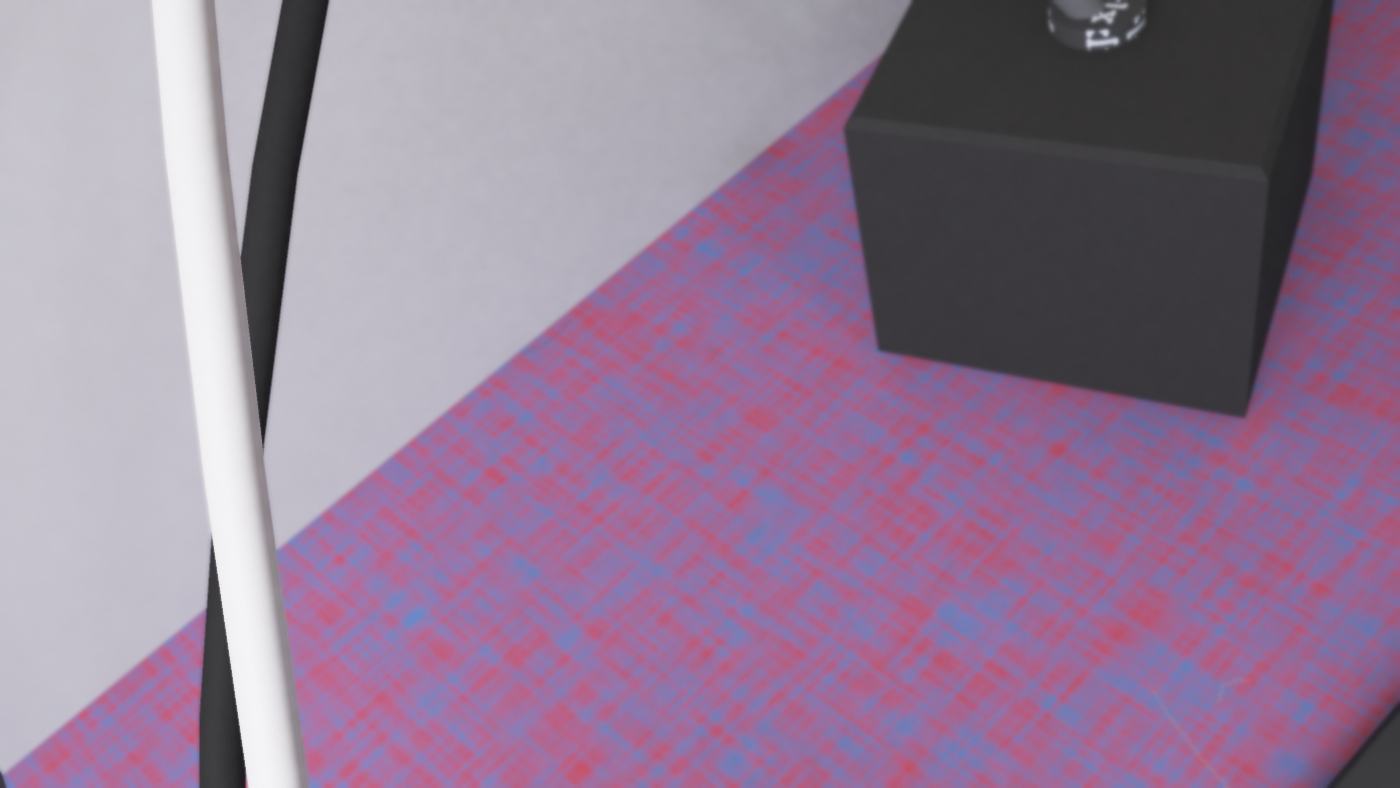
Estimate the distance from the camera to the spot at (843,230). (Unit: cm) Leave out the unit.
44.1
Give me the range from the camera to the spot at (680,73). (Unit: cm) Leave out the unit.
43.0
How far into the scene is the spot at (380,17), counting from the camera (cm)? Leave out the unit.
35.3
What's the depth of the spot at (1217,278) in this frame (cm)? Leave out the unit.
34.2
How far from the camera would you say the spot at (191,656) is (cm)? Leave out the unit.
38.6
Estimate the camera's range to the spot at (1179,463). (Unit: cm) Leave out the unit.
36.9
